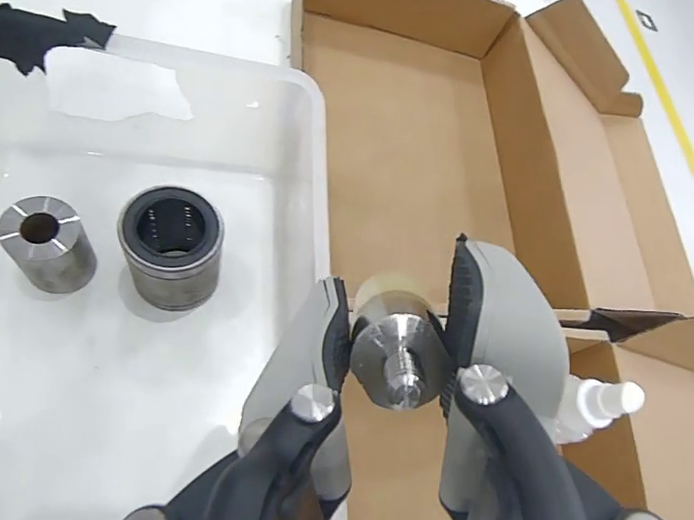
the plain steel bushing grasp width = 3.9 cm
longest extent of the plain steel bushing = 5.8 cm
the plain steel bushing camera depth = 23.8 cm
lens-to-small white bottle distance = 24.3 cm
